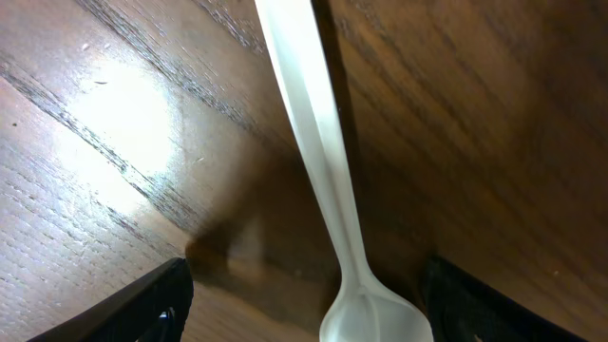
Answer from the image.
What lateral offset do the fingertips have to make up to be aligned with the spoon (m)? Right by 0.023m
